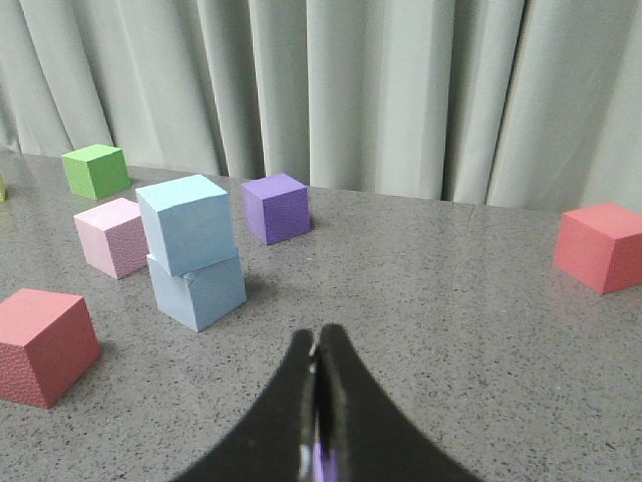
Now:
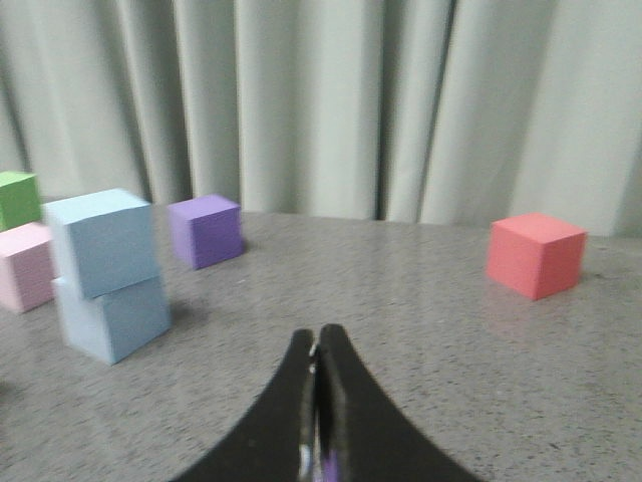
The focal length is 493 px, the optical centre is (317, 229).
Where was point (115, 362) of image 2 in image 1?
[200, 329]
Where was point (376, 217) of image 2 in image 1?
[442, 195]
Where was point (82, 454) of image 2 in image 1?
[175, 413]
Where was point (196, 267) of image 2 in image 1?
[267, 243]
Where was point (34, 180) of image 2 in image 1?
[121, 153]
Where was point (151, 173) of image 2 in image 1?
[225, 146]
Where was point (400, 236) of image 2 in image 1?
[466, 219]
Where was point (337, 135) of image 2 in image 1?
[407, 114]
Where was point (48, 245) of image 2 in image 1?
[137, 220]
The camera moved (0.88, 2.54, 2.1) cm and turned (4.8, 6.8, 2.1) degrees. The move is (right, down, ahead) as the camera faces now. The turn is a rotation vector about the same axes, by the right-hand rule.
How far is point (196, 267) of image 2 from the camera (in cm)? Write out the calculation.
Same point in image 1: (267, 243)
Lens distortion: small
Corrected for the turn = (267, 243) rotated by (-4.8, -6.8, -2.1) degrees = (208, 288)
Parallax in y = 288 − 267 = 21 px
Pixels from centre = 288 − 229 = 59 px
Depth = (focal length × move down − pixels from centre × move ahead) / parallax = (493 × 2.54 − 59 × 2.1) / 21 = (1252.22 − 123.9) / 21 = 1128.32 / 21 = 53.7 cm
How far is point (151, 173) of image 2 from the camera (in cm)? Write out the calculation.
Same point in image 1: (225, 146)
Lens distortion: small
Corrected for the turn = (225, 146) rotated by (-4.8, -6.8, -2.1) degrees = (162, 191)
Parallax in y = 191 − 173 = 18 px
Pixels from centre = 191 − 229 = -38 px
Depth = (focal length × move down − pixels from centre × move ahead) / parallax = (493 × 2.54 − (-38) × 2.1) / 18 = (1252.22 − (-79.8)) / 18 = 1332.02 / 18 = 74.0 cm
